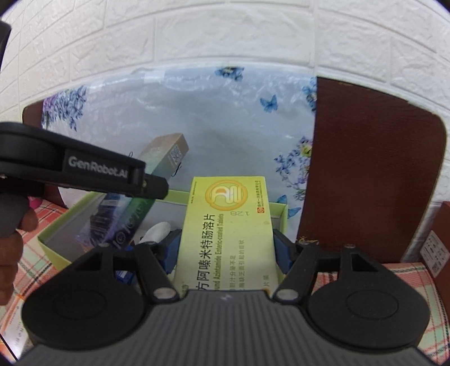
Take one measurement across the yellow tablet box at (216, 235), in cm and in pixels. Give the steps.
Real span: about 5.8 cm
Endpoints: (181, 236), (272, 235)
Span in the image = sqrt((272 - 181)^2 + (236 - 235)^2) = 91 px
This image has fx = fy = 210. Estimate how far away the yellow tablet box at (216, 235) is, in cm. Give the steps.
Depth = focal length * real span / span in the image = 210 * 5.8 / 91 = 13.4 cm
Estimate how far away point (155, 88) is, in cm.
22.6
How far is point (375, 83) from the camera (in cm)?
18.2
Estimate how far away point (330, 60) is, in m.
0.188
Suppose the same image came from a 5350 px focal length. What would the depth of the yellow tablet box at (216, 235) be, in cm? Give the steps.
Depth = focal length * real span / span in the image = 5350 * 5.8 / 91 = 341.0 cm
